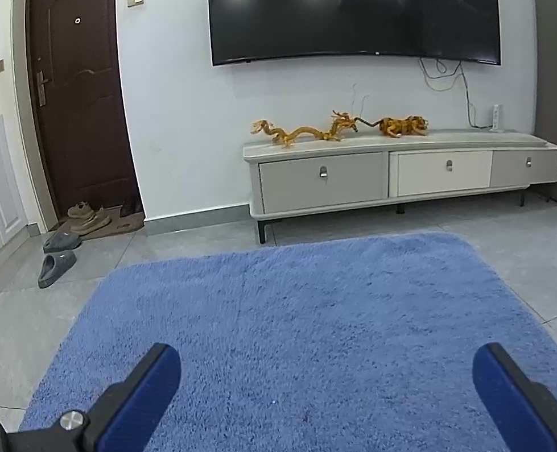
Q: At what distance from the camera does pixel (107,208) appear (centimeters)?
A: 229.3 cm
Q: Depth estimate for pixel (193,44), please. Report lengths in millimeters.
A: 1500 mm
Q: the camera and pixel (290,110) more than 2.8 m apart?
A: no
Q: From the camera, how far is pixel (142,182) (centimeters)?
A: 177.2 cm
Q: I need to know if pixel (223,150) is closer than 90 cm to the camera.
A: no
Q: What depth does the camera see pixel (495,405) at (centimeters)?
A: 7.8 cm
